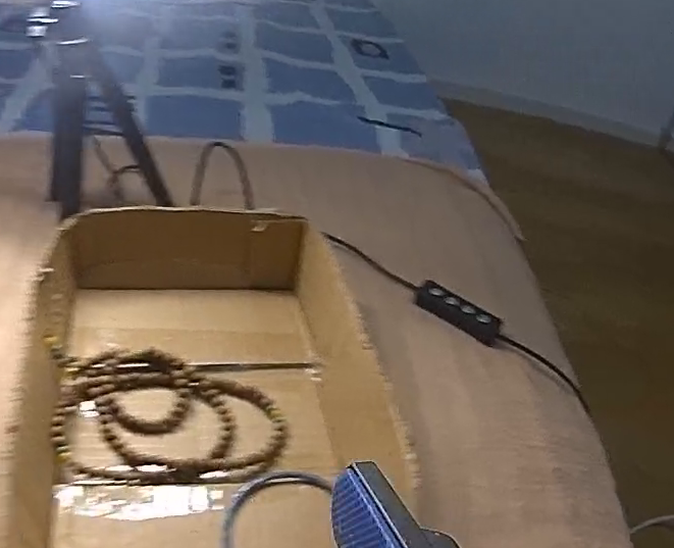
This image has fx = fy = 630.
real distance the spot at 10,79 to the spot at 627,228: 134.3 centimeters
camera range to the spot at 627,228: 141.7 centimeters
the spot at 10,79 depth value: 71.2 centimeters
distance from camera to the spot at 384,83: 89.4 centimeters
